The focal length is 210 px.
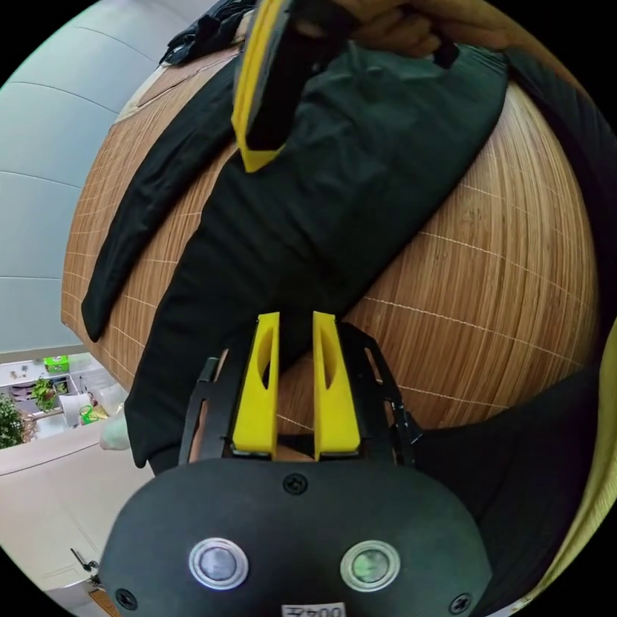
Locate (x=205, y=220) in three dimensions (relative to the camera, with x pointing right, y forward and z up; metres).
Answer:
(-0.137, 0.250, 0.120)

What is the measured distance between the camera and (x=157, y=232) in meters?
0.32

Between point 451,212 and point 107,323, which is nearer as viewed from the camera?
point 451,212

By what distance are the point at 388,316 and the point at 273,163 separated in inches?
8.91

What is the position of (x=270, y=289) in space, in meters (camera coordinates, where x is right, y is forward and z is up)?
(-0.042, 0.230, 0.022)

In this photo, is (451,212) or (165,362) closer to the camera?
(451,212)

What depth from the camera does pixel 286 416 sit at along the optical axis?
246 mm

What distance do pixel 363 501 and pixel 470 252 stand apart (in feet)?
0.82

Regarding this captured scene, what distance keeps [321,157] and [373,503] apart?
28.3 cm

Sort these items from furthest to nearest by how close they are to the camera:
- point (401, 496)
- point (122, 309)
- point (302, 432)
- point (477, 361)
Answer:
point (122, 309) → point (302, 432) → point (477, 361) → point (401, 496)

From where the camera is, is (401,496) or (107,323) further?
(107,323)

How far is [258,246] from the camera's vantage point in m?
0.23

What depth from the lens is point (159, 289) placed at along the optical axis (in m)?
0.31

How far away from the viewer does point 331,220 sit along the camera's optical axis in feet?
0.69

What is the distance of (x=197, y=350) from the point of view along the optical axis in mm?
263

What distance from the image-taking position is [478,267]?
188mm

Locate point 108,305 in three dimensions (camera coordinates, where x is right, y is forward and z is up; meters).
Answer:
(-0.463, 0.354, 0.014)

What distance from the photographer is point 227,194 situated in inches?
9.45

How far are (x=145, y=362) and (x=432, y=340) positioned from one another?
16.51 inches

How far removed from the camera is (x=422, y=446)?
19.0 centimetres

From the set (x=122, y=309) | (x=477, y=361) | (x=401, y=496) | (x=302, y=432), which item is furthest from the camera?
(x=122, y=309)

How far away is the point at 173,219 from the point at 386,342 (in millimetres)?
383

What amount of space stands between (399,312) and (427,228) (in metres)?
0.10
